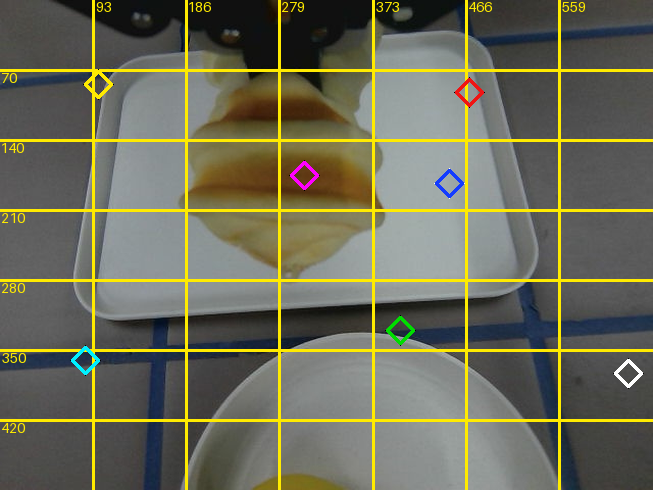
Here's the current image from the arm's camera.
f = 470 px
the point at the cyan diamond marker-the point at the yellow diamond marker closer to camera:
the point at the cyan diamond marker
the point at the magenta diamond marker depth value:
12.0 cm
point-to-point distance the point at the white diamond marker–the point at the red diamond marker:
22.3 cm
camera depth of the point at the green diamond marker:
30.0 cm
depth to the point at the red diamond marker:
36.7 cm
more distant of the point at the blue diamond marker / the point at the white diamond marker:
the point at the blue diamond marker
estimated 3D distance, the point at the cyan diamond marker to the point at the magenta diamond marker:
25.3 cm
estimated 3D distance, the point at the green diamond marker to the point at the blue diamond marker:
11.2 cm
